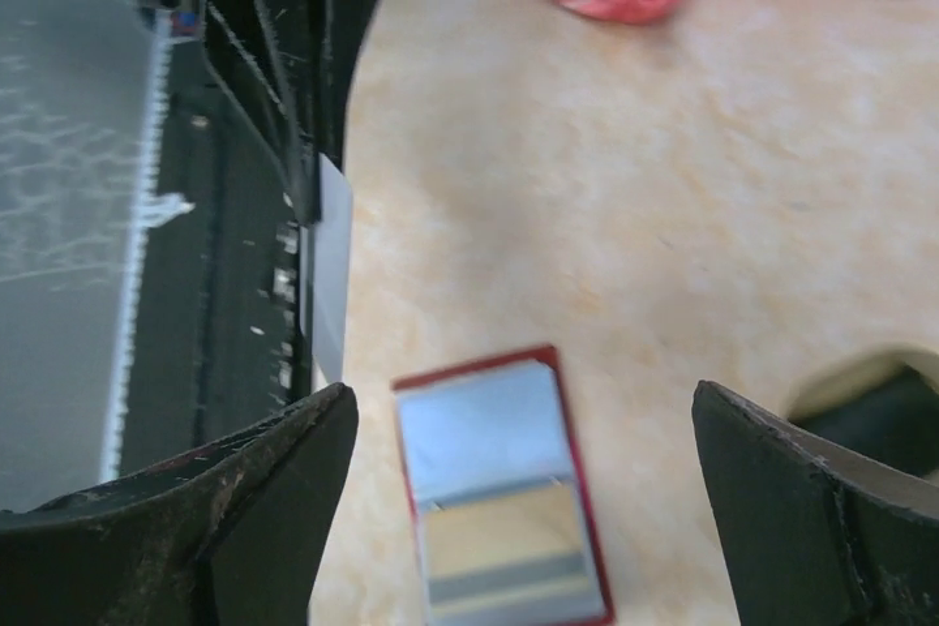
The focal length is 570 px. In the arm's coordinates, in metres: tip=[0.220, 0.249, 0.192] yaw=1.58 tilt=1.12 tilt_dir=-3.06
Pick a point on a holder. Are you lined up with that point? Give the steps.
Holder: at (502, 502)
Spot straight below the gripper: (578, 430)
Offset right in the picture ≈ -0.041 m
Offset up in the picture ≈ -0.040 m
Picture right, in the arm's axes = (cos(yaw), sin(yaw)) = (cos(1.58), sin(1.58)) = (-0.009, 1.000)
Picture up, in the arm's axes = (-sin(yaw), cos(yaw)) = (-1.000, -0.009)
Move = offset right × picture right + offset up × picture up = -0.041 × (-0.009, 1.000) + (-0.040) × (-1.000, -0.009) = (0.040, -0.041) m
Target = tip + move = (0.220, 0.249) + (0.040, -0.041) = (0.260, 0.208) m
Length of the move = √(0.040² + (-0.041)²) = 0.057 m
Lined up (within 0.02 m)? 0.057 ≥ 0.02, so no
